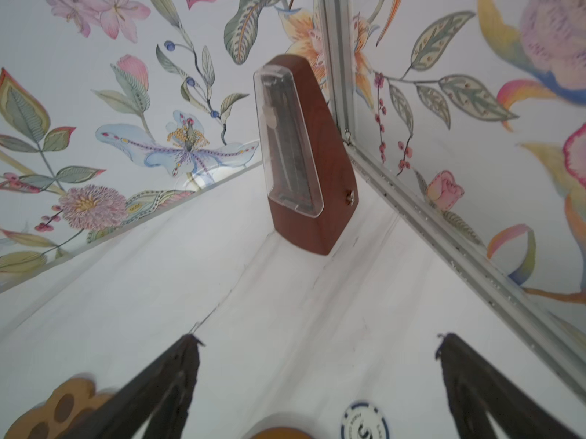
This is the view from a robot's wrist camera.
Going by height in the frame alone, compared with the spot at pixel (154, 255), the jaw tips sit lower.
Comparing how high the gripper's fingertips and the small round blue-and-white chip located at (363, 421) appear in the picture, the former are higher.
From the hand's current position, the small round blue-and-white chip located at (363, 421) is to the right.
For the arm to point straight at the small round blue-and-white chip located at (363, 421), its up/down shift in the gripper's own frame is 161 millimetres down.
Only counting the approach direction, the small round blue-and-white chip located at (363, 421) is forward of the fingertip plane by 49 millimetres.
